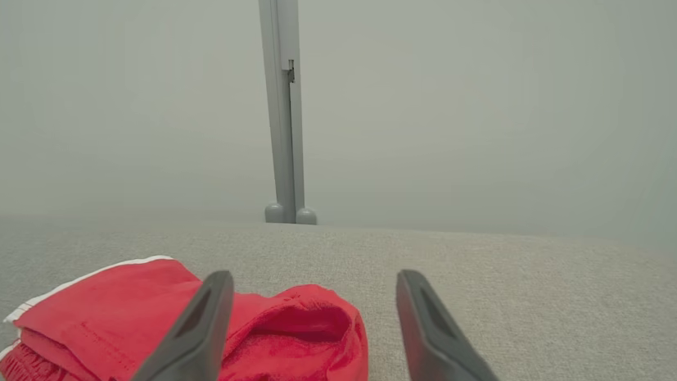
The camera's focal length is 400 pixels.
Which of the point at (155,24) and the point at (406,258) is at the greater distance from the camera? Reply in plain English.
Of the point at (155,24) and the point at (406,258), the one sitting further away is the point at (155,24).
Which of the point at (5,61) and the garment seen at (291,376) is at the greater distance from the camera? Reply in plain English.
Of the point at (5,61) and the garment seen at (291,376), the one sitting further away is the point at (5,61).
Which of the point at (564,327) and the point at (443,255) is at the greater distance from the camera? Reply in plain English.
Of the point at (564,327) and the point at (443,255), the one sitting further away is the point at (443,255).
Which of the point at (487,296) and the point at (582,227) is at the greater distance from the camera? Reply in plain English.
Of the point at (487,296) and the point at (582,227), the one sitting further away is the point at (582,227).
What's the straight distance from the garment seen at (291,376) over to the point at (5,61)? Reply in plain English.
Measured in 3D, the distance from the garment seen at (291,376) to the point at (5,61) is 87.0 centimetres.
